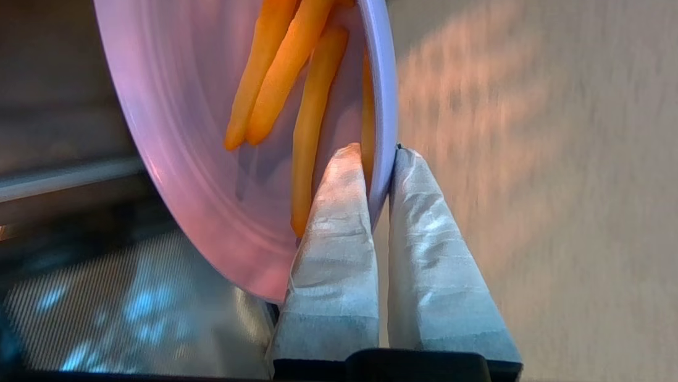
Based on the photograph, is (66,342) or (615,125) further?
(66,342)

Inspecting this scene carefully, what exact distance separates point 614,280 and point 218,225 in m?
0.208

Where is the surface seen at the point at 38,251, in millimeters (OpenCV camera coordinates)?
(-193, 39, 254)

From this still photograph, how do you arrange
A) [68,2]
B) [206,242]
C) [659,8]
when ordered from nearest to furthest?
[659,8] → [206,242] → [68,2]

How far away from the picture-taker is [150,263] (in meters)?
0.305

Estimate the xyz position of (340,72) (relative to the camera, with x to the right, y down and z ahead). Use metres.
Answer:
(0.001, -0.047, 0.157)

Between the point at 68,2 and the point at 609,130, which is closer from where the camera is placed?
the point at 609,130

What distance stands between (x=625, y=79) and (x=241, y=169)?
189mm

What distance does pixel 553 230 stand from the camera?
8.54 inches

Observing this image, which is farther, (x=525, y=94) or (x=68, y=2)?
(x=68, y=2)

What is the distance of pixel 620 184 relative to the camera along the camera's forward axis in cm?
18.9

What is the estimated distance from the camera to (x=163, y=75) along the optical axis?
0.214m

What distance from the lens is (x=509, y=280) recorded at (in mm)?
242

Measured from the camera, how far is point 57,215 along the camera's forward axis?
26.1 cm

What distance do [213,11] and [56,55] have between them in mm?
156

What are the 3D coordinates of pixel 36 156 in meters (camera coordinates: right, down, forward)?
(-0.195, -0.023, 0.254)

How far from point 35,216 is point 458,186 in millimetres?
270

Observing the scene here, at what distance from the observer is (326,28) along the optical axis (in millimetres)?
150

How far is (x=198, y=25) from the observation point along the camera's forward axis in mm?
201

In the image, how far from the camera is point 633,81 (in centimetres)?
17.4

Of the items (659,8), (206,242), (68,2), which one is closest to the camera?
(659,8)

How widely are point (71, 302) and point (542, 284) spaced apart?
299 mm
